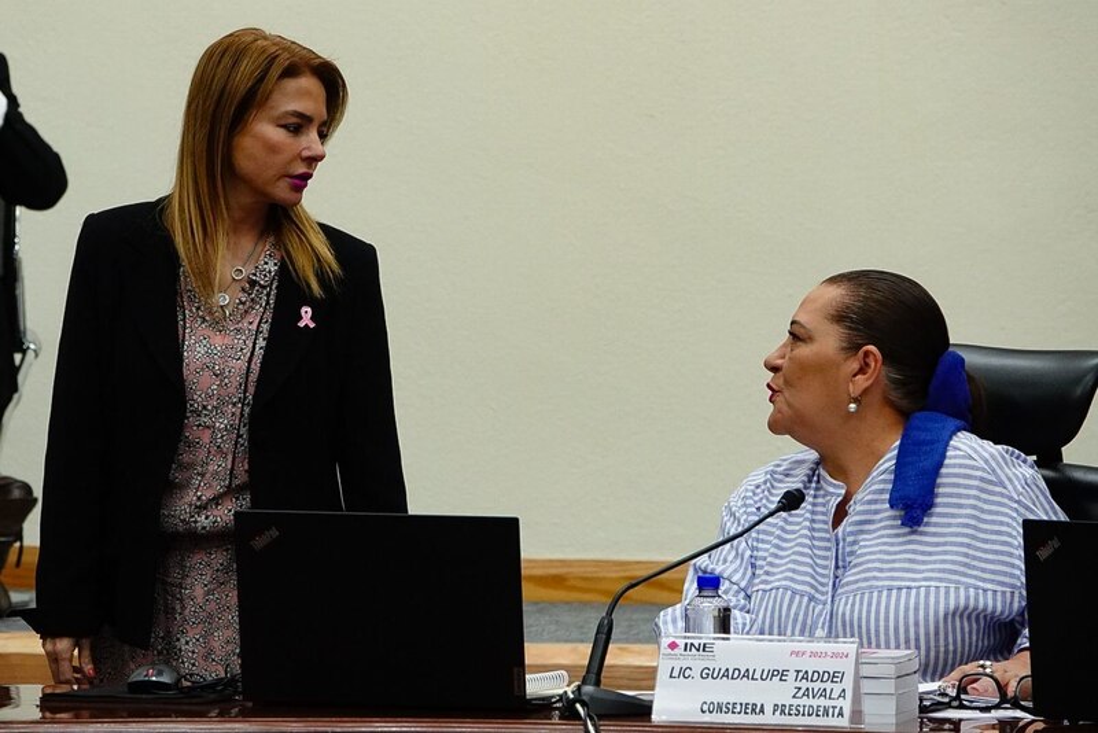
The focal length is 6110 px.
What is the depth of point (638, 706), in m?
6.73
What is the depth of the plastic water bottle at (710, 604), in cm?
717.2
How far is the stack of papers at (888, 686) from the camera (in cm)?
664.0
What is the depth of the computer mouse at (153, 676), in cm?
687.1
